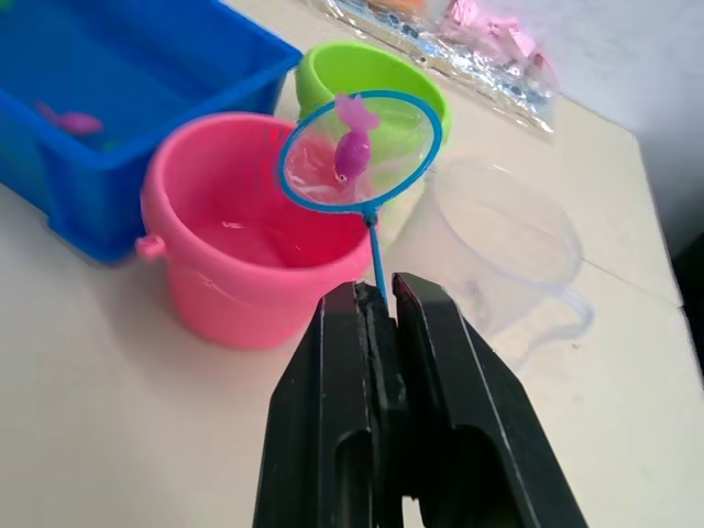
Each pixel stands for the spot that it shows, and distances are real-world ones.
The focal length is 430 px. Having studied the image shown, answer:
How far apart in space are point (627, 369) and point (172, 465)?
1.075 ft

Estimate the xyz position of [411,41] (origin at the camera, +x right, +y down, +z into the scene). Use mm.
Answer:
(77, -283, 552)

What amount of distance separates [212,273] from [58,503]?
11.2cm

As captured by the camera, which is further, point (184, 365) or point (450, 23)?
point (450, 23)

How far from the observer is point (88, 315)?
0.223 meters

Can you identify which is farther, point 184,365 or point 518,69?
point 518,69

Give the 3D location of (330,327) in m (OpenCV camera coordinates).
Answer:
(-0.003, 0.011, 0.070)

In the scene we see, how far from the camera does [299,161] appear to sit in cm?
19.5

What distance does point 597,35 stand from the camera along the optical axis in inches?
24.64

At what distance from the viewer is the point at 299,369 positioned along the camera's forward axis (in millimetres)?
67

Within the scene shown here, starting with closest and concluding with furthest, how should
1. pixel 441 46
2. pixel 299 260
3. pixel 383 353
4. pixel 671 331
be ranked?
pixel 383 353 < pixel 299 260 < pixel 671 331 < pixel 441 46

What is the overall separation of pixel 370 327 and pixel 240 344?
0.175 m

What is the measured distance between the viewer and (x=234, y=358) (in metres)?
0.234

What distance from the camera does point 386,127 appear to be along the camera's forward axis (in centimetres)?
19.9

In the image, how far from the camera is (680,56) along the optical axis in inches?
24.05

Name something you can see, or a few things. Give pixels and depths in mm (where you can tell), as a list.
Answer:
- small blue-rimmed round mesh net (398, 150)
- pink round plastic bucket (255, 249): 267 mm

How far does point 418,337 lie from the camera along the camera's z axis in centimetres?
6.7

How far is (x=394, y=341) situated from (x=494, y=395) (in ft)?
0.059
